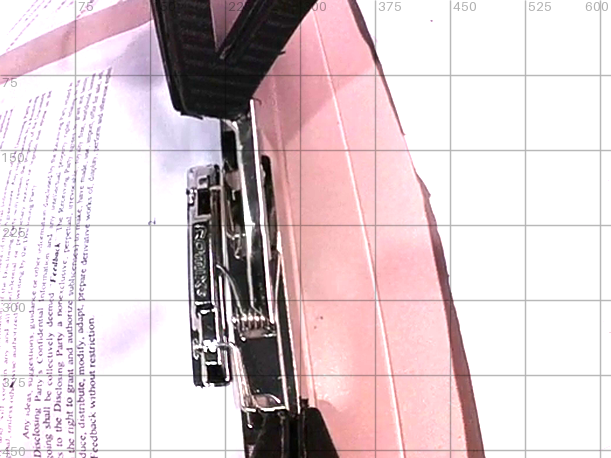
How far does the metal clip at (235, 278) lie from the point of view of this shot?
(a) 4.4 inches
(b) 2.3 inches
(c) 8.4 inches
(a)
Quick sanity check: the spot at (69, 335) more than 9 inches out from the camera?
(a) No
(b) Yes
(a)
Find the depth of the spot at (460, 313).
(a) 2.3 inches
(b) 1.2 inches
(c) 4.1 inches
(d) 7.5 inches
(c)
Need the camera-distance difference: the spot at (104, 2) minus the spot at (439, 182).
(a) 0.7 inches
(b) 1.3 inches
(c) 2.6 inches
(c)
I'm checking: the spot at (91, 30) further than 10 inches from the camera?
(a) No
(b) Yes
(a)
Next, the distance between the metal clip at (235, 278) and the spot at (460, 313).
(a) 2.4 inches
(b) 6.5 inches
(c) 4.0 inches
(a)
